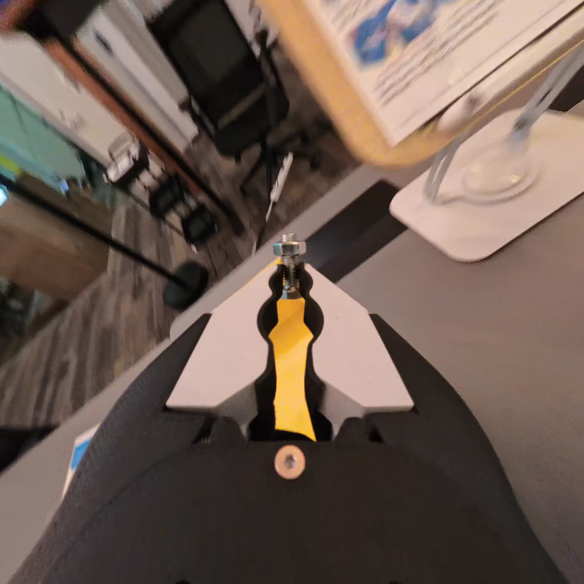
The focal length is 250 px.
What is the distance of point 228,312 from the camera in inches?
3.77

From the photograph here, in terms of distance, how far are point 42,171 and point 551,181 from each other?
5076 millimetres

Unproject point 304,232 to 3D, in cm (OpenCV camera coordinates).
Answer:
(2.3, -11.3, 46.9)

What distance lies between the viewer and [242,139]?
1428 millimetres

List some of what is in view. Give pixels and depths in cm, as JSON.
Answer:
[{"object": "silver bolt", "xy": [290, 275], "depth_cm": 14.2}, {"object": "nut", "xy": [289, 248], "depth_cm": 13.9}]

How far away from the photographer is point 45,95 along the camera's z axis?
2552 mm

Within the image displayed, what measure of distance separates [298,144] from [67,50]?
1.370 m

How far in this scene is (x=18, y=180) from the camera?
2.482 meters

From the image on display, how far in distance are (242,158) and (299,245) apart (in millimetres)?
2559

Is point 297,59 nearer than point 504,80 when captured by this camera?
No

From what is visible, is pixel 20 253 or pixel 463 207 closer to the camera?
pixel 463 207

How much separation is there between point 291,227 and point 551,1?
1.238ft

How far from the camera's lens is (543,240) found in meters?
0.274

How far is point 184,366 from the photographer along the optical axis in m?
0.074

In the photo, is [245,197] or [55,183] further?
[55,183]

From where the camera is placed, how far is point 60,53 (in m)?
1.531

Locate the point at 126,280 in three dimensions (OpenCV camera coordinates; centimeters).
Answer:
(-160.9, -10.8, 238.9)

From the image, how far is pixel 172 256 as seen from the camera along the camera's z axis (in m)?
2.164
